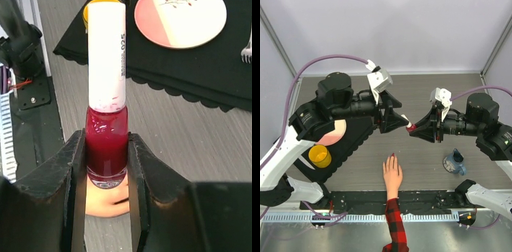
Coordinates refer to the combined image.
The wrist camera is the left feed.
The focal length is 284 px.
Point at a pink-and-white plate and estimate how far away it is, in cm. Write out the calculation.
Position in the image: (180, 13)
Endpoints: (134, 14), (226, 14)
Span in pixels = 226 - 134 = 92 px
Actual span ≈ 20.7 cm
Distance from the camera = focal length · actual span / span in pixels = 284 · 20.7 / 92 = 63.9 cm
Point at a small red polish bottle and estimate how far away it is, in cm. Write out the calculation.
Position in the image: (107, 148)
Endpoints: (106, 1), (106, 188)
Span in pixels = 188 - 1 = 187 px
Actual span ≈ 8.5 cm
Distance from the camera = focal length · actual span / span in pixels = 284 · 8.5 / 187 = 12.9 cm
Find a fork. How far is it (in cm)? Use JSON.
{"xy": [251, 32], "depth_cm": 61.3}
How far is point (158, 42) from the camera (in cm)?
62.3
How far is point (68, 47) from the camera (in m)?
0.651
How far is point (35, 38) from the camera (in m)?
0.543
